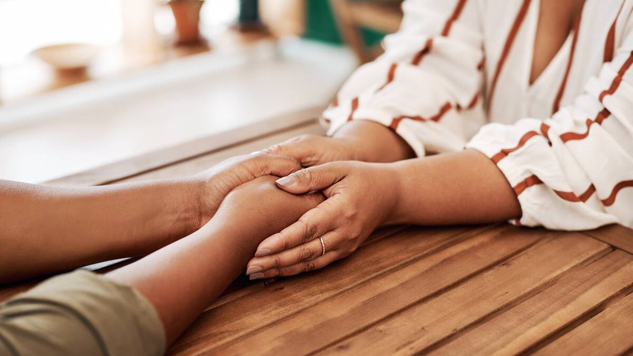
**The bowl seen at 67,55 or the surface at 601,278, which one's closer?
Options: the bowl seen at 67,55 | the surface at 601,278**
the surface at 601,278

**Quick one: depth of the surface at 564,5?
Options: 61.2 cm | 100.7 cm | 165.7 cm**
100.7 cm

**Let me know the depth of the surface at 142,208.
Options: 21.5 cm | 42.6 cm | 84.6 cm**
84.6 cm

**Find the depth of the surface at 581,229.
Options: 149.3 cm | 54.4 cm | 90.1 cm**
90.1 cm

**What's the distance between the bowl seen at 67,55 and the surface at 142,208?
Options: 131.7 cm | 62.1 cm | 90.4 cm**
131.7 cm

